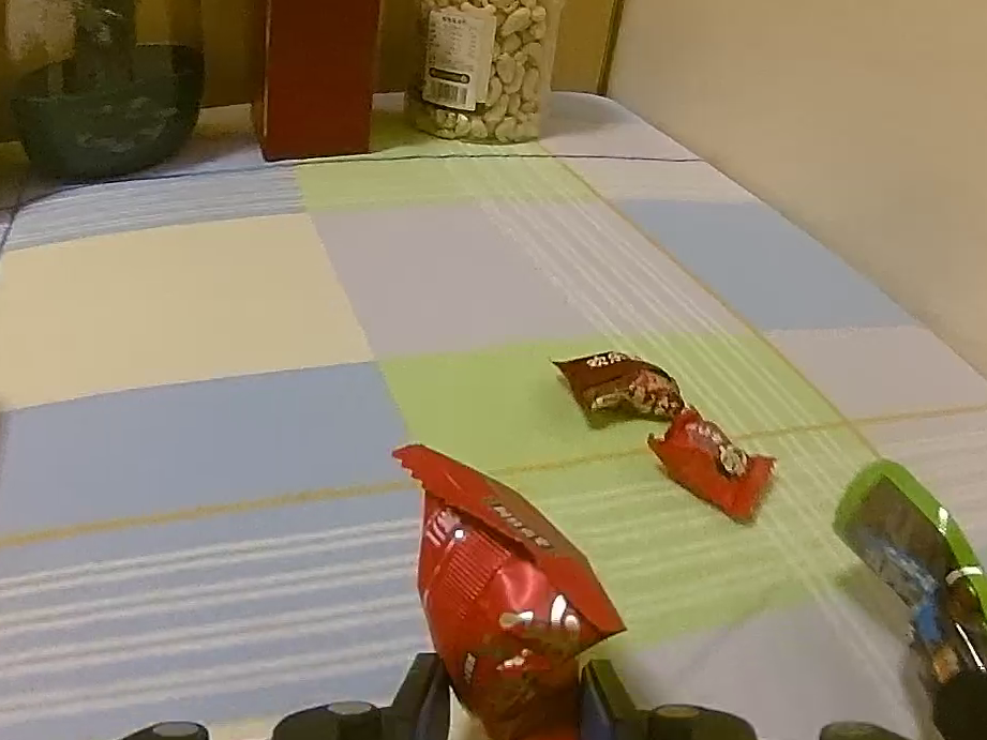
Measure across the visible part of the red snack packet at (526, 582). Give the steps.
Physical span ~ 3.0 cm
Edge pixels: (430, 629), (583, 555)
Apparent span = sqrt((583 - 430)**2 + (629 - 555)**2) = 170 px
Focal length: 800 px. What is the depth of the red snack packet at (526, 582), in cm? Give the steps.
Depth = focal length * physical span / apparent span = 800 * 3.0 / 170 = 14.1 cm
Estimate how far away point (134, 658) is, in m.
0.19
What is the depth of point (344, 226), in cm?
38.4
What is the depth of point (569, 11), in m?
0.57
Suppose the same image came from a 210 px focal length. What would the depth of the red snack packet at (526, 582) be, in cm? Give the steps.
Depth = focal length * physical span / apparent span = 210 * 3.0 / 170 = 3.7 cm
